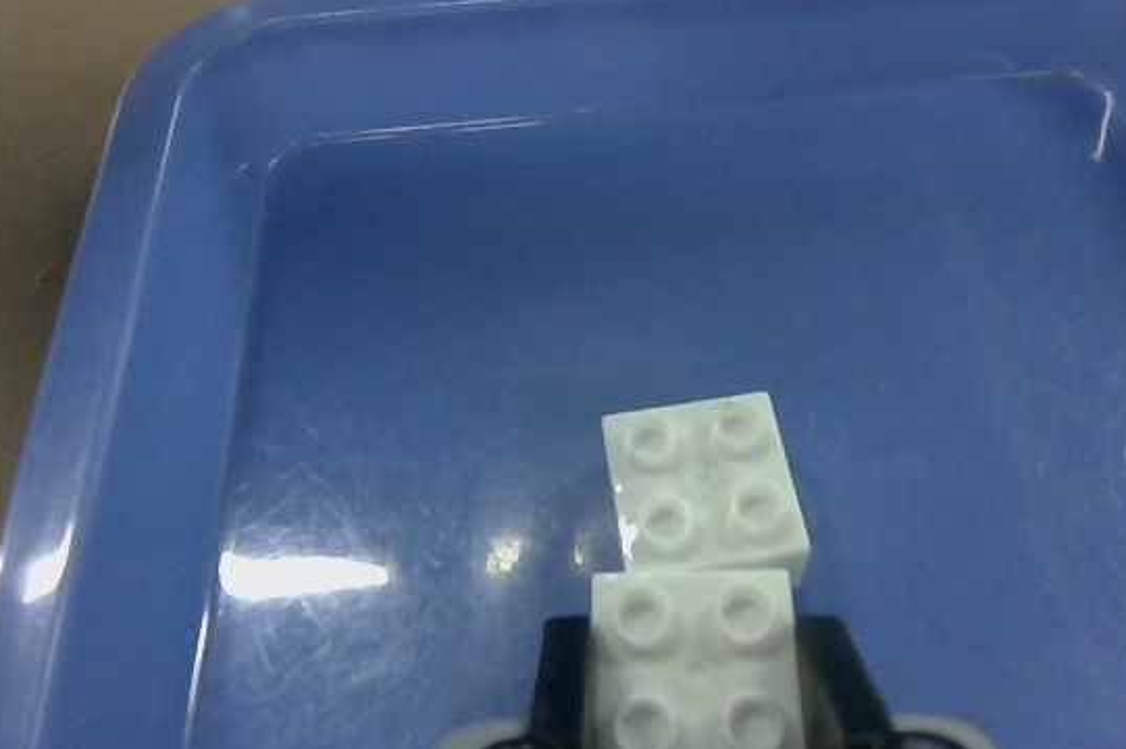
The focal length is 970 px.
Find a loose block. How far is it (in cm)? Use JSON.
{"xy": [706, 483], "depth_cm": 17.2}
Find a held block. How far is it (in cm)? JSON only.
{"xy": [692, 685], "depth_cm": 14.5}
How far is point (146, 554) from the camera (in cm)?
17.5
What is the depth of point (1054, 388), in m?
0.203
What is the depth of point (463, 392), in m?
0.207
